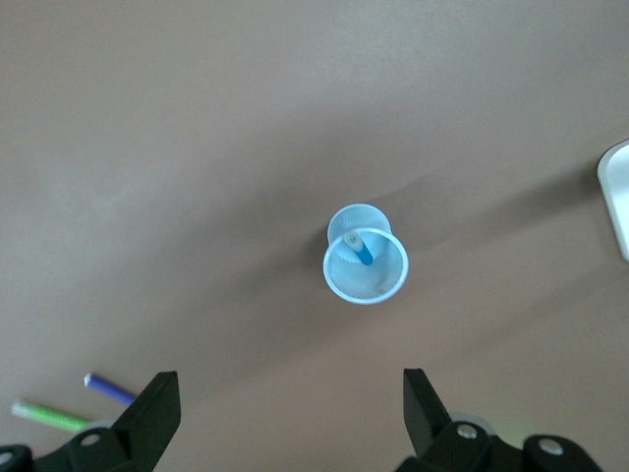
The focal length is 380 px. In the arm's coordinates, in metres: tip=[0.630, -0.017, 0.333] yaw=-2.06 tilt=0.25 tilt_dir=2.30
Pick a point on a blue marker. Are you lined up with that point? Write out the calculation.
Blue marker: pixel (352, 238)
Going straight down, the gripper lands at: (327, 193)
Gap right in the image ~ 0.030 m
Gap up in the image ~ -0.022 m
Image right, in the arm's axes = (cos(yaw), sin(yaw)) = (cos(-2.06), sin(-2.06)) = (-0.470, -0.883)
Image up, in the arm's axes = (-sin(yaw), cos(yaw)) = (0.883, -0.470)
Move = gap right * image right + gap up * image up = 0.030 * (-0.470, -0.883) + (-0.022) * (0.883, -0.470) = (-0.034, -0.016) m
New position = tip + move = (0.630, -0.017) + (-0.034, -0.016) = (0.596, -0.033) m
Distance to move = sqrt((-0.034)**2 + (-0.016)**2) = 0.038 m
Lined up (within 0.02 m)? 0.038 >= 0.02, so no
